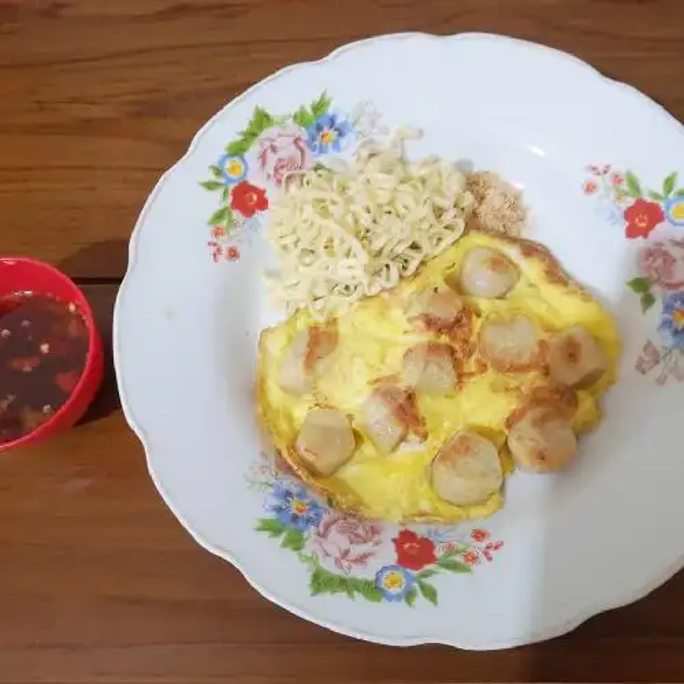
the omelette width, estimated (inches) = 3.8
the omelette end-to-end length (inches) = 5.5
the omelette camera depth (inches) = 20.8
